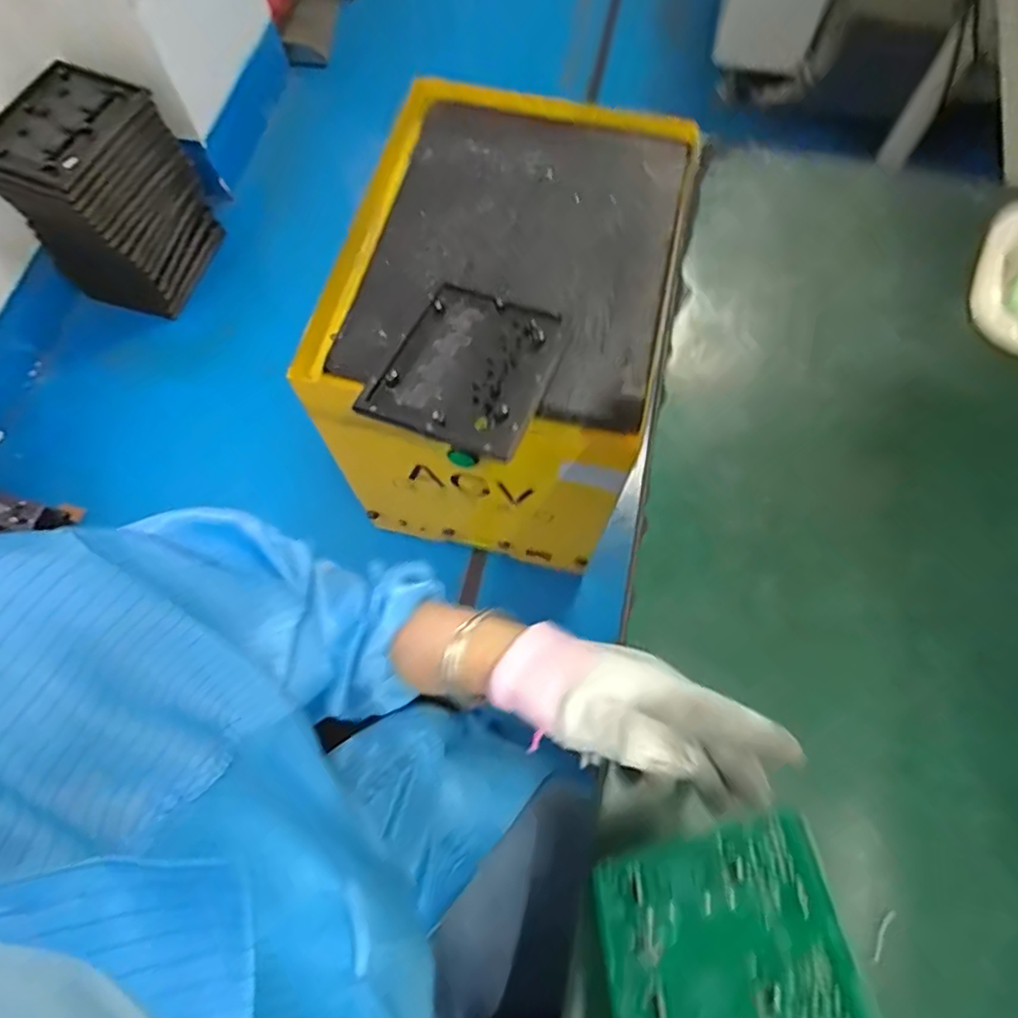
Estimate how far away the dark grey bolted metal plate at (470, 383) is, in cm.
74.3
